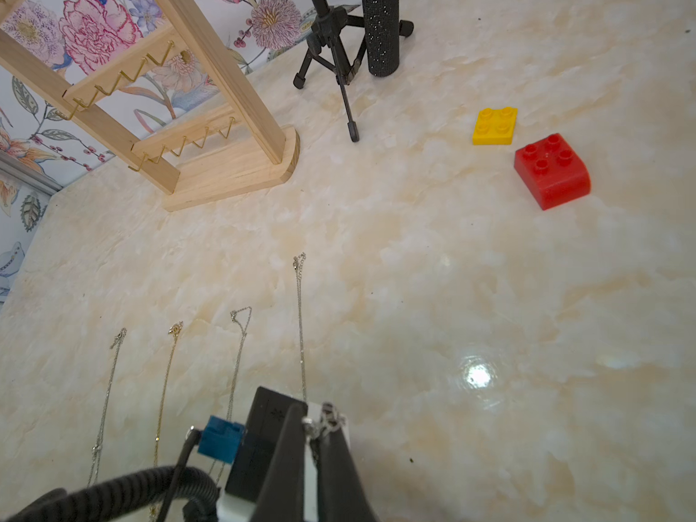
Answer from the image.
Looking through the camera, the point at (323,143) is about 38.8 centimeters away.
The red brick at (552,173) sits 25.2 centimeters from the camera.
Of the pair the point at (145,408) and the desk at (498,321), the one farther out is the point at (145,408).
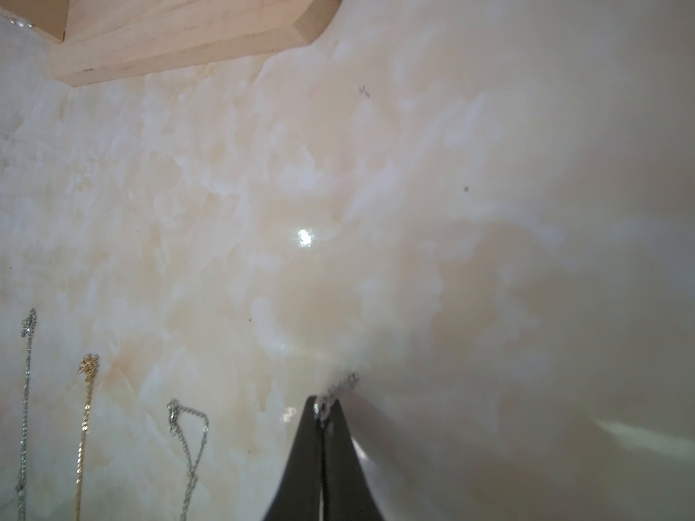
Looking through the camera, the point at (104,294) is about 17.3 centimeters away.
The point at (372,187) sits 10.0 centimeters from the camera.
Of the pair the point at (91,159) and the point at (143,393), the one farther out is the point at (91,159).
